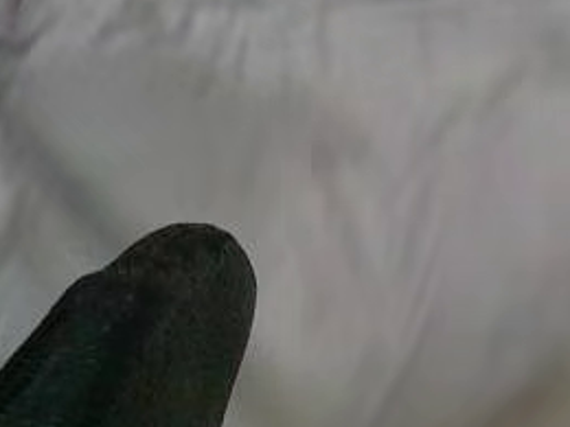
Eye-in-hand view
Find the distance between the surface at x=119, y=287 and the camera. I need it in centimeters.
About 8.5 cm.
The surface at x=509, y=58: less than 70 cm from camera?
Yes.
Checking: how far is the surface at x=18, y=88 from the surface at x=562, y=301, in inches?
About 9.3 in.
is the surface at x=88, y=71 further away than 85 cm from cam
No.
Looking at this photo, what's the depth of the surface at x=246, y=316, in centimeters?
About 10.8 cm.
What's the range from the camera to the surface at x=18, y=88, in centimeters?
About 39.1 cm.
